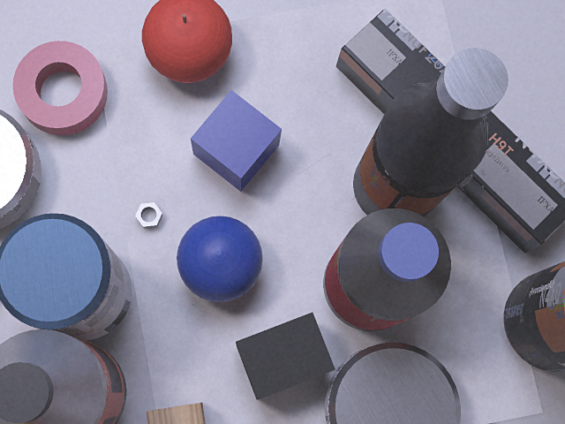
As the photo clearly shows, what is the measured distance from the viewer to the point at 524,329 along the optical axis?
0.61 meters

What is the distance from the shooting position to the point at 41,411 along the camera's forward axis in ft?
1.56

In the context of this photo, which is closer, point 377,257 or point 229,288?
point 377,257

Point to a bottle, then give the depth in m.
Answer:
(50, 382), 0.487 m

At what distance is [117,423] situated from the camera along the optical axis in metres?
0.64

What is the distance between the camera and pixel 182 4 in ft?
2.09

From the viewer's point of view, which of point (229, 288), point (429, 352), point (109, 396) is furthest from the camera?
point (429, 352)

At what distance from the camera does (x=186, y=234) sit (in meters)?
0.62

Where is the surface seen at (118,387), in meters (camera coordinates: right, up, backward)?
(-0.103, -0.110, -0.601)

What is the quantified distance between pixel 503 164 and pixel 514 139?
19 mm

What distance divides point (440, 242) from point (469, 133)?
0.266ft

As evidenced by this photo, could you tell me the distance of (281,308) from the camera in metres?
0.66

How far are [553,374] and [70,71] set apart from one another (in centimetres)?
39.6

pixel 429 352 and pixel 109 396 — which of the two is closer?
pixel 109 396

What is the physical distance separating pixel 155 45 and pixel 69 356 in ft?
0.74

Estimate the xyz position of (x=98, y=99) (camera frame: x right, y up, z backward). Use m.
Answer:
(-0.127, 0.078, -0.660)

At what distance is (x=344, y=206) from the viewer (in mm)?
673

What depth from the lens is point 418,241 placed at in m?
0.51
